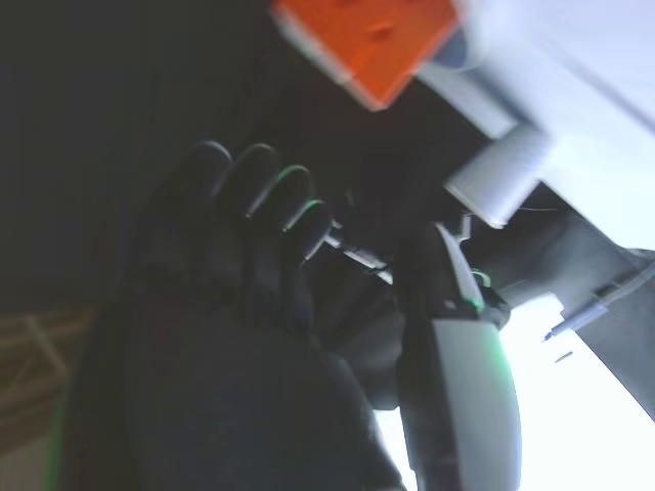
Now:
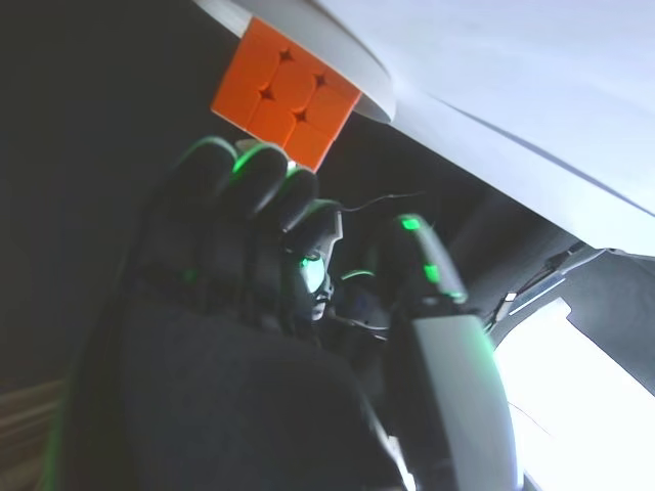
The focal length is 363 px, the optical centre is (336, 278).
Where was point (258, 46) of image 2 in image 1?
out of view
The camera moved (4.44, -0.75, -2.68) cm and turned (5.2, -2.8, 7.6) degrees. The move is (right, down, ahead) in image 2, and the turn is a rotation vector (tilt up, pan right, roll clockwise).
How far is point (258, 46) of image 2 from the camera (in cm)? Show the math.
Match in image 1: out of view, so can't triangulate
Estimated depth ≈ 21.7 cm
